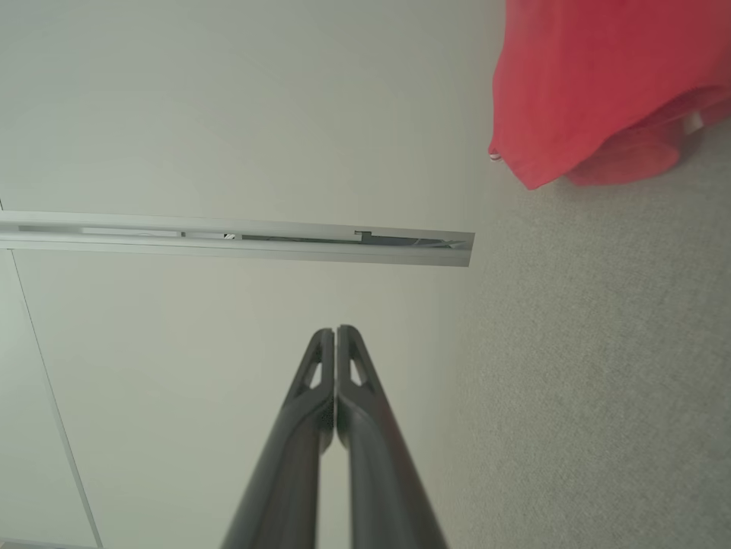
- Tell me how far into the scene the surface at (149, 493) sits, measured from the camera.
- The depth is 0.885 metres.
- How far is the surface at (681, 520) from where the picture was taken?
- Looks like 0.145 metres.
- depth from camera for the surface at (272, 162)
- Around 0.712 metres.
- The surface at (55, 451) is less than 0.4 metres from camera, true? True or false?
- false
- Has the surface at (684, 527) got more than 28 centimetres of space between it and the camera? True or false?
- false
